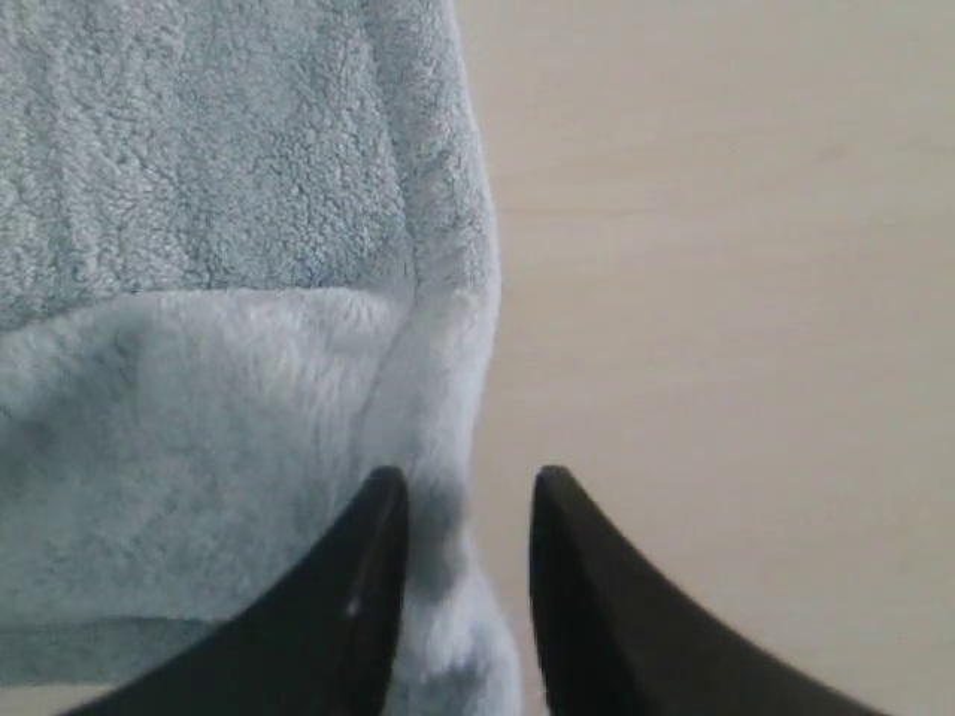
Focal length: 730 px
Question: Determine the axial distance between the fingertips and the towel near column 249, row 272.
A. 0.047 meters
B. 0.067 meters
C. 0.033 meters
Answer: B

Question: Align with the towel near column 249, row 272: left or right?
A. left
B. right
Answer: A

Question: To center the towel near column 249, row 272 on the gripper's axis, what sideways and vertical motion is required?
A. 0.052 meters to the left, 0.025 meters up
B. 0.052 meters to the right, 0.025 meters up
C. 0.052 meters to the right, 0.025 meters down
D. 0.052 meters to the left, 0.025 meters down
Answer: A

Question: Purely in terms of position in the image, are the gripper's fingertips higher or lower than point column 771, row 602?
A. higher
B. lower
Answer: A

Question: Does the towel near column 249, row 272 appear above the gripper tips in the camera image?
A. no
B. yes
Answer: B

